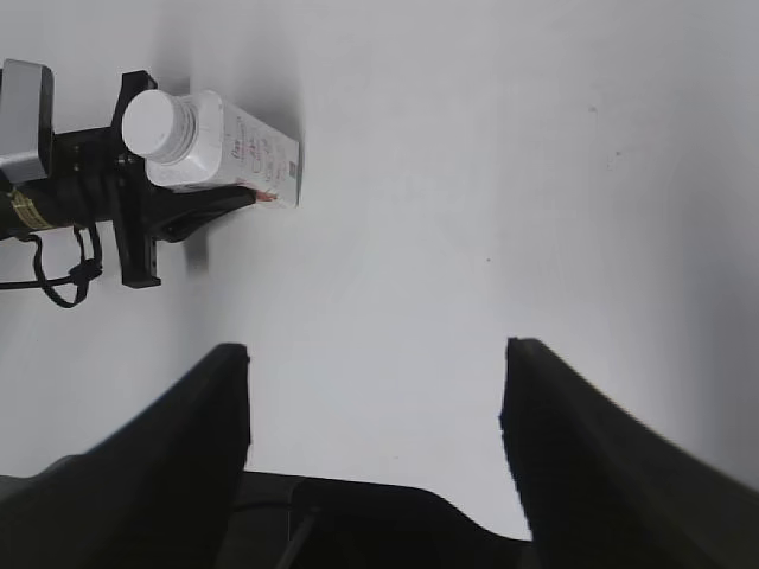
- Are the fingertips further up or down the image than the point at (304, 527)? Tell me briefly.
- In the image, the fingertips appear further up.
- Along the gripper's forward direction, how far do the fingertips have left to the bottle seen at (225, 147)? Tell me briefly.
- 25 cm.
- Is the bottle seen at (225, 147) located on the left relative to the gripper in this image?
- Yes.
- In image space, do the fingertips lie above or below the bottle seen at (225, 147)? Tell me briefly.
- In the frame, the fingertips are below the bottle seen at (225, 147).
